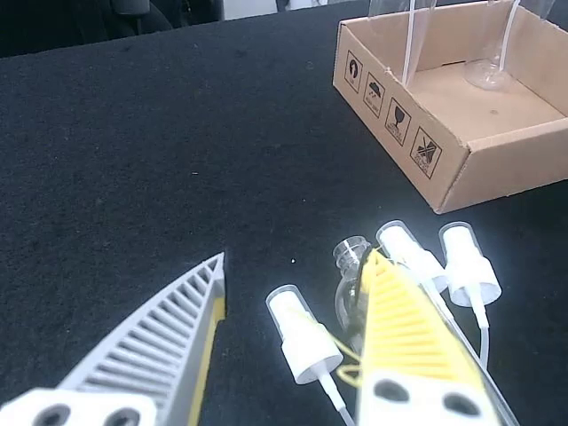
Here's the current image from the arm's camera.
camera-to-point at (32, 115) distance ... 12.4 in
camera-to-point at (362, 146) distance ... 11.2 in
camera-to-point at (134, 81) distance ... 13.6 in
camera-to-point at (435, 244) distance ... 9.0 in
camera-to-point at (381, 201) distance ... 9.8 in
